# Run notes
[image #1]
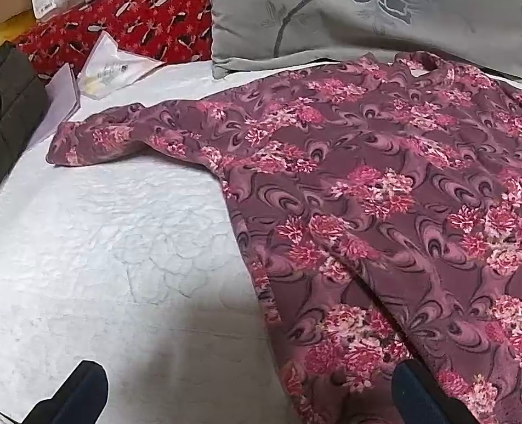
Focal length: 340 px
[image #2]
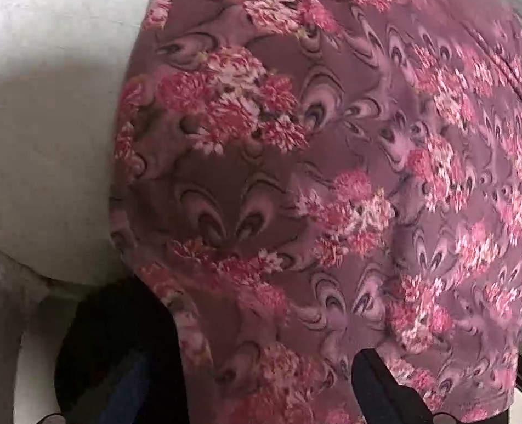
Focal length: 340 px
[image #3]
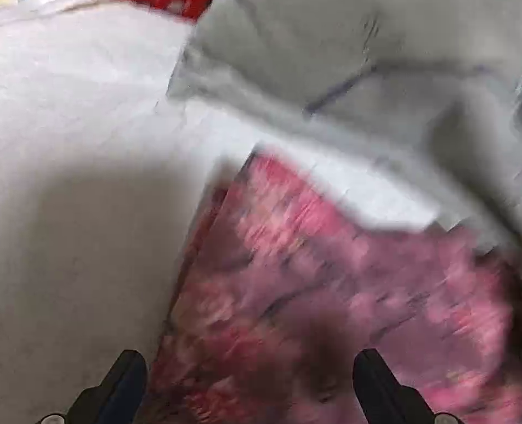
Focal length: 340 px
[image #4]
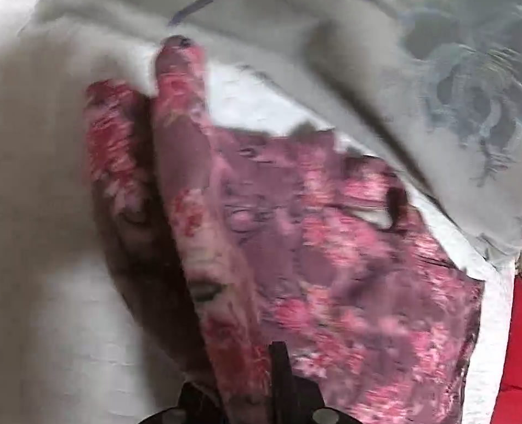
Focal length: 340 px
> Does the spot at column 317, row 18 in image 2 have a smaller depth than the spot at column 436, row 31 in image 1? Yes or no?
yes
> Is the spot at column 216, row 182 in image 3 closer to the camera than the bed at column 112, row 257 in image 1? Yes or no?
yes
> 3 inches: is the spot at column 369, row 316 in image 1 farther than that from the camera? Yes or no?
yes
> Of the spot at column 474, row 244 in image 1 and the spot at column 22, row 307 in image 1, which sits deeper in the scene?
the spot at column 22, row 307 in image 1
